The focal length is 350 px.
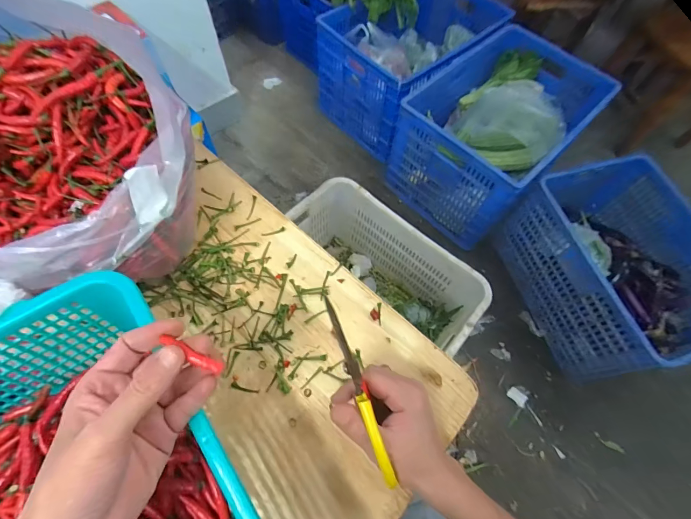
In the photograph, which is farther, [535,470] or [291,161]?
[291,161]

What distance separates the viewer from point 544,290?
1182mm

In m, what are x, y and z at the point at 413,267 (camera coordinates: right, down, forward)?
(0.225, 0.028, 1.151)

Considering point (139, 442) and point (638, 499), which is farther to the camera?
point (638, 499)

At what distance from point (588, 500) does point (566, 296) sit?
590 millimetres

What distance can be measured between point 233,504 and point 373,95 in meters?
1.337

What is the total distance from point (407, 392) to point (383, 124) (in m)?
1.255

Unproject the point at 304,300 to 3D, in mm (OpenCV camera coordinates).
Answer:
(-52, 52, 439)

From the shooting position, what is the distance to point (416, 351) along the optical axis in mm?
415

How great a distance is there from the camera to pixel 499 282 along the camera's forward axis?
1.350 m

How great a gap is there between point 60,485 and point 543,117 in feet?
4.796

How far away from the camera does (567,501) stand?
1.011 m

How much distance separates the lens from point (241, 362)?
0.404 meters

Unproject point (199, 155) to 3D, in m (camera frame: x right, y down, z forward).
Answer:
(-0.221, -0.157, 0.522)

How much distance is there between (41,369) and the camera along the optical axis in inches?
13.78

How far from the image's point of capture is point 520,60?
1362mm

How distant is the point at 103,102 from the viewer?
1.391 feet

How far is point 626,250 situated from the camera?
46.43 inches

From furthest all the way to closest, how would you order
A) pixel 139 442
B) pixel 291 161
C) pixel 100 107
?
pixel 291 161, pixel 100 107, pixel 139 442

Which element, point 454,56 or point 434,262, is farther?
point 454,56

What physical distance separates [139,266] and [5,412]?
19.8cm

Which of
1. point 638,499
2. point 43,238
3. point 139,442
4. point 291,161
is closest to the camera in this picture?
point 139,442

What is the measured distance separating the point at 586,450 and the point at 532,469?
0.178m
